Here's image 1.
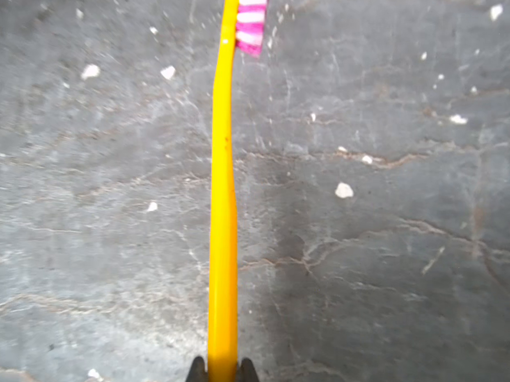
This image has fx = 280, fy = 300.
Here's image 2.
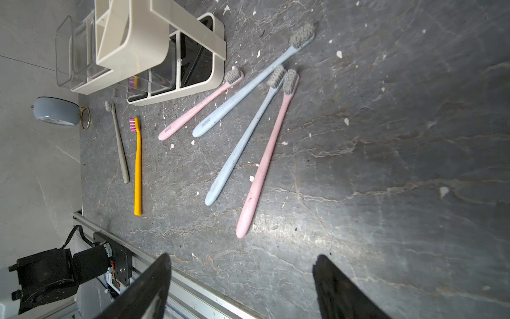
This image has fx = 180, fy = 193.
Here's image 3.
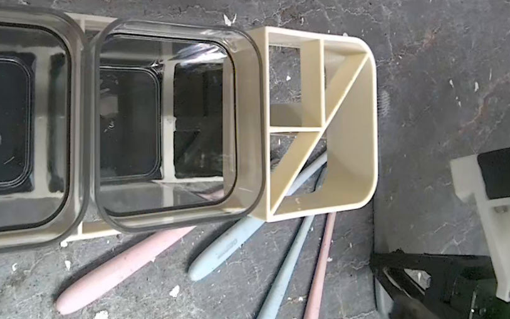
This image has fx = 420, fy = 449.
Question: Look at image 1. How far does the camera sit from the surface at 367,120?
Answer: Approximately 0.139 meters.

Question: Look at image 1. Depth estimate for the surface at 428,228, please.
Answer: Approximately 0.128 meters.

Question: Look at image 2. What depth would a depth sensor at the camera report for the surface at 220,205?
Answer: Approximately 0.244 meters.

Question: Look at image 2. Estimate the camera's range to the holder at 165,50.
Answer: Approximately 0.166 meters.

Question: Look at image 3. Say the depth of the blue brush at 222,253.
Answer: Approximately 0.308 meters.

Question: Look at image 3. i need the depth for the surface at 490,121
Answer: Approximately 0.533 meters.

